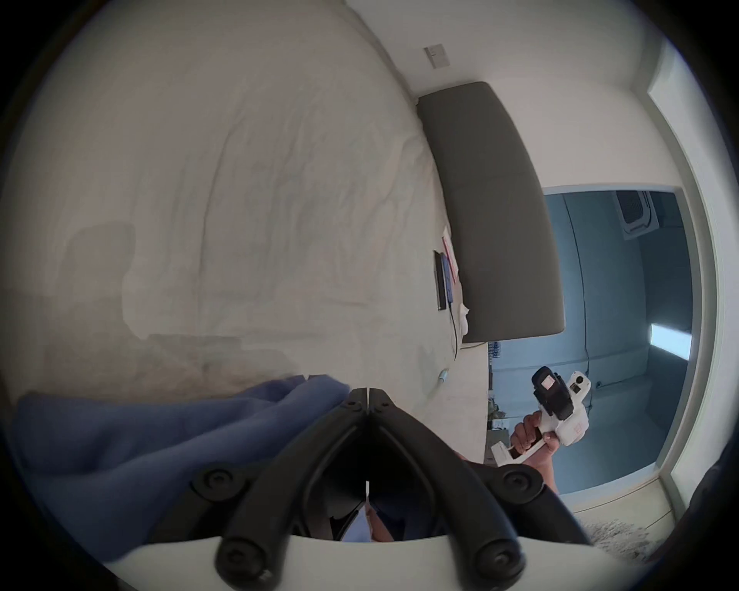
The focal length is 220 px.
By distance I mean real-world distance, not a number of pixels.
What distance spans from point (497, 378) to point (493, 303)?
469.0 centimetres

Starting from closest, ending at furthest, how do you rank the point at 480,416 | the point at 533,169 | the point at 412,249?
the point at 412,249 → the point at 533,169 → the point at 480,416

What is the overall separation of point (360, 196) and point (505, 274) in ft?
2.715

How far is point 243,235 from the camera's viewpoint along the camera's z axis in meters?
0.111

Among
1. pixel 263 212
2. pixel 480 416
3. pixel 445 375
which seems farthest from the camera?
pixel 480 416

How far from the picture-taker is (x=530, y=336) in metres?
0.769

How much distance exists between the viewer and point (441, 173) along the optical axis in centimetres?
93.3

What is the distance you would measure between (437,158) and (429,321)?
929 millimetres

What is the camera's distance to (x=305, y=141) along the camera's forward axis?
0.159 meters

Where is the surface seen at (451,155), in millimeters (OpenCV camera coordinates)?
(409, -708, 903)

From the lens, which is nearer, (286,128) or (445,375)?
(286,128)

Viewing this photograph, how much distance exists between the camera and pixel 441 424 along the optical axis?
40.80 inches

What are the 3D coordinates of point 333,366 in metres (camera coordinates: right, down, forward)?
(-0.030, 0.057, 0.171)

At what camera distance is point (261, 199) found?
12.2 centimetres

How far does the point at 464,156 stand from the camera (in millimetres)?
870

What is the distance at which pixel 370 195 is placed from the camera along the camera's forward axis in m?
0.262

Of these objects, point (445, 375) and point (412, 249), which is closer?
point (412, 249)

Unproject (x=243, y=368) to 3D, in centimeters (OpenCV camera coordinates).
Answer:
(-7.0, 4.0, 10.3)

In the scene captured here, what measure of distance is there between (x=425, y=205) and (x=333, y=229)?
459mm

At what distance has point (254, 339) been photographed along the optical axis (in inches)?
4.46

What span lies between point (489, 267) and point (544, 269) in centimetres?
25.4

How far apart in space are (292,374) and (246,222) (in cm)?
10.1

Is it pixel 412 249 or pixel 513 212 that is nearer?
pixel 412 249
